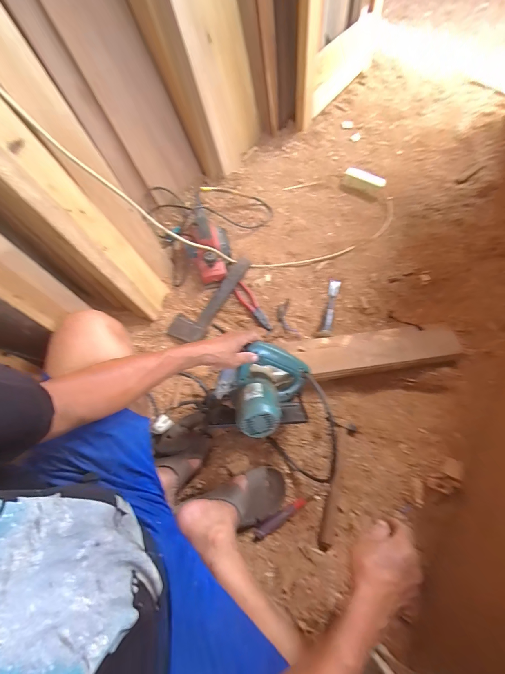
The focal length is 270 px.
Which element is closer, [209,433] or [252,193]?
[209,433]

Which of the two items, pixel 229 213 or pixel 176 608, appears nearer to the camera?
pixel 176 608

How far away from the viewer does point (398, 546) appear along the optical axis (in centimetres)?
38.2

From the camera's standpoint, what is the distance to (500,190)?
1132mm

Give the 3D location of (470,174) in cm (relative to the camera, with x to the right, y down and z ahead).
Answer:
(98.3, -73.1, 121.1)

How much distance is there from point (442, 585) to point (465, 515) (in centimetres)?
14.9

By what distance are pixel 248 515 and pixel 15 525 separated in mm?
496

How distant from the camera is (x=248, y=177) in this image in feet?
3.584

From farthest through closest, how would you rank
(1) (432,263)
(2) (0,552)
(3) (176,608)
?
(1) (432,263)
(3) (176,608)
(2) (0,552)

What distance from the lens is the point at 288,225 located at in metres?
1.026

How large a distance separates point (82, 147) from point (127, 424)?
0.650 meters

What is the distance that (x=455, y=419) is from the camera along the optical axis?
708mm

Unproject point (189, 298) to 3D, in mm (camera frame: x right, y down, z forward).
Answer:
(-205, -125, 881)

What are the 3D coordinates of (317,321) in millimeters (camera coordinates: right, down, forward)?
(206, -49, 856)

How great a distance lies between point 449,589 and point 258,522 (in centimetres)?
39.4

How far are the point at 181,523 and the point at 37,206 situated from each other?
682mm

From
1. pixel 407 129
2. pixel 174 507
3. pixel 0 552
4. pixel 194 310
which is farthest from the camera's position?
pixel 407 129

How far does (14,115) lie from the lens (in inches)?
18.46

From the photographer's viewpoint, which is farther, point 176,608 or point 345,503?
point 345,503

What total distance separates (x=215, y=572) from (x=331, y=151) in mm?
1622

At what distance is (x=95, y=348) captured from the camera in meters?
0.466

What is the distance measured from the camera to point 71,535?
26.7 centimetres

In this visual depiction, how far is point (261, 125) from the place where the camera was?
148.1 cm
